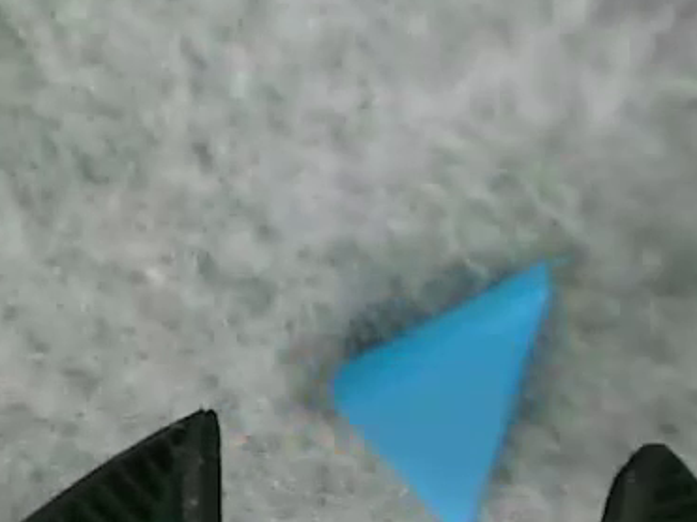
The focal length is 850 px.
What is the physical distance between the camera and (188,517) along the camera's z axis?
11.3 cm

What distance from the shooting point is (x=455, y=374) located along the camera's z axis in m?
0.14

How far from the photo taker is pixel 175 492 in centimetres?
10.9

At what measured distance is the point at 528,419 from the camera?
0.15 m
